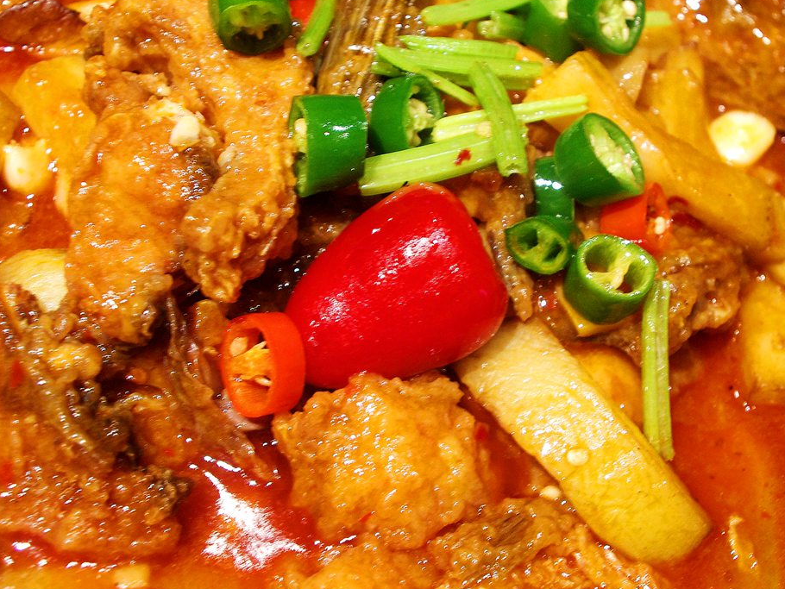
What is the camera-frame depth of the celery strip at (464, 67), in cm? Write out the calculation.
Edge pixels: (378, 55), (541, 72)
Physical size parallel to the image plane: about 4.0 cm
Size in the image = sqrt((541 - 378)^2 + (72 - 55)^2) = 164 px
Focal length: about 1160 px
Depth = focal length * physical size / size in the image = 1160 * 4.0 / 164 = 28.3 cm
